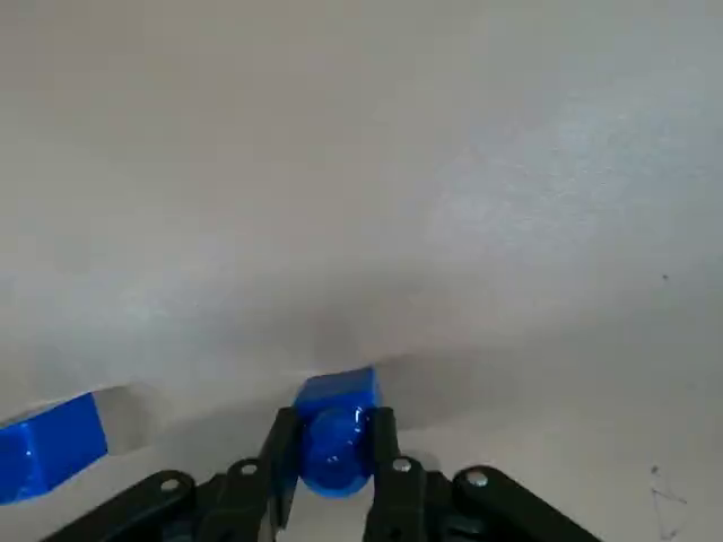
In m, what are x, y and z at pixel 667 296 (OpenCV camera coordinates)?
(0.125, 0.010, 0.178)

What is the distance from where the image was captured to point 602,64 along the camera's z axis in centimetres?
17.7

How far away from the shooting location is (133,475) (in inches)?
8.14

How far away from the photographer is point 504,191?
0.184 m

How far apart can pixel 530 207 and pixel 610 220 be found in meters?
0.033

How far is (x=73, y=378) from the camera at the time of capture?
20.8 centimetres

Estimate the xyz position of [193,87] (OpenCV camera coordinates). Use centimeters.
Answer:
(-7.6, -8.4, 19.6)

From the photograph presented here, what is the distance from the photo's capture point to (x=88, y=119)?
0.664ft

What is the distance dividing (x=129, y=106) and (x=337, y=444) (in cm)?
17.6

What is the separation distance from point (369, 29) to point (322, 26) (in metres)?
0.021

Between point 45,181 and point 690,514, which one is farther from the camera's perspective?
point 45,181

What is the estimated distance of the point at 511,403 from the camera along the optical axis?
18.7 cm

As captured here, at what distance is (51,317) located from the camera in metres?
0.208

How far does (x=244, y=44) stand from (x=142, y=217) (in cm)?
9.1

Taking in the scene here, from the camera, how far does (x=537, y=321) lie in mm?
184

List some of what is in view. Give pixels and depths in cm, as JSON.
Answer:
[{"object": "blue block", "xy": [334, 396], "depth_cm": 15.5}]
